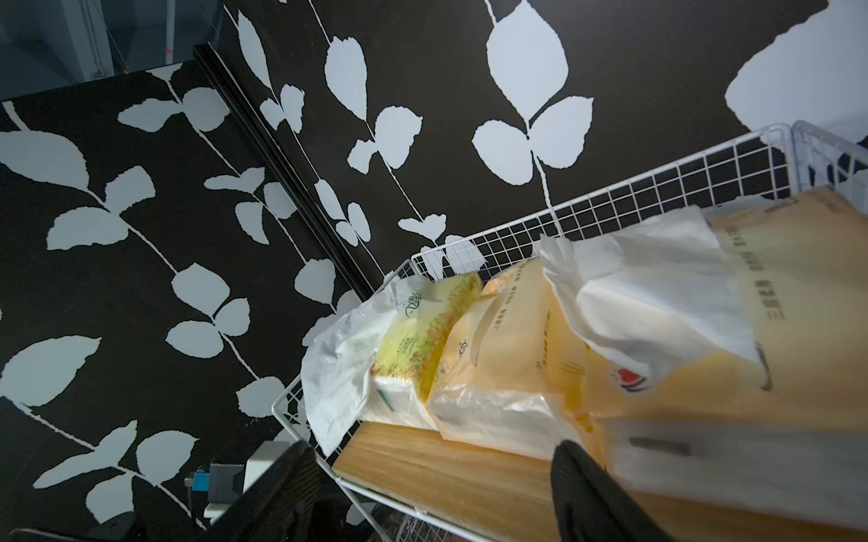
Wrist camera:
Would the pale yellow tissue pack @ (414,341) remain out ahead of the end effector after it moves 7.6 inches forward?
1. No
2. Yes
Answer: 1
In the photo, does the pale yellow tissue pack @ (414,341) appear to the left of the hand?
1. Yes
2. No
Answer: 1
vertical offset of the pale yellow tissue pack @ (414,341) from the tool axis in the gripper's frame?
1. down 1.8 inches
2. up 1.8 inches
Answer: 1
